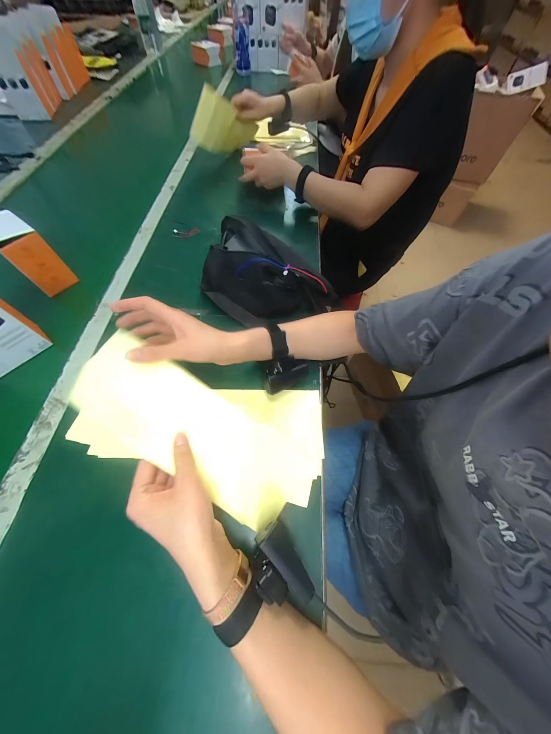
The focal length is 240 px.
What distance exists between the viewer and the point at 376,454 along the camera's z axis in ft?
1.490

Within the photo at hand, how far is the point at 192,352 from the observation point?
0.317 m

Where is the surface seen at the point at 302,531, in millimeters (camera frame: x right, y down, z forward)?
(34, 208, 310)

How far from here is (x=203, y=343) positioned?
0.319 meters

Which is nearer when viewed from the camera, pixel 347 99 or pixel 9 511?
pixel 9 511

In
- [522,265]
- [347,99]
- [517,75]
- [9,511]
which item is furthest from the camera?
[517,75]

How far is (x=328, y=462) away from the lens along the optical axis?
479mm

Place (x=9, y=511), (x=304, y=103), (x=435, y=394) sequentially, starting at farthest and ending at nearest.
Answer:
(x=304, y=103)
(x=9, y=511)
(x=435, y=394)

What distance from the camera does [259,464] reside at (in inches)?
13.14

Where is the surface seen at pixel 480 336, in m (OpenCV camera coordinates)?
(0.195, -0.029, 0.233)

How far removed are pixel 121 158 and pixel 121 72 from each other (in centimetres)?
30.7

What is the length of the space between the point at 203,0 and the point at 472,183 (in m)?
2.114

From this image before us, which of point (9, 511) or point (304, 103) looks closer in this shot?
point (9, 511)

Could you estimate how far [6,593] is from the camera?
27.9 centimetres

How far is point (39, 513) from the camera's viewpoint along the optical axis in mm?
319

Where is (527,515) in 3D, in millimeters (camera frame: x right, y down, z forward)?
(175, 103, 170)

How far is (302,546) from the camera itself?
300 mm

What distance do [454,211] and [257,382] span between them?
6.704 feet

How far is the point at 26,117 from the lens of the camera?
85.3 cm

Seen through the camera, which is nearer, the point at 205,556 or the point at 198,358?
the point at 205,556

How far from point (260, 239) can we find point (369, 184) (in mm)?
303

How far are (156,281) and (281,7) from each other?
1.287 meters

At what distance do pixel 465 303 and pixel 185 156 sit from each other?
3.084 ft
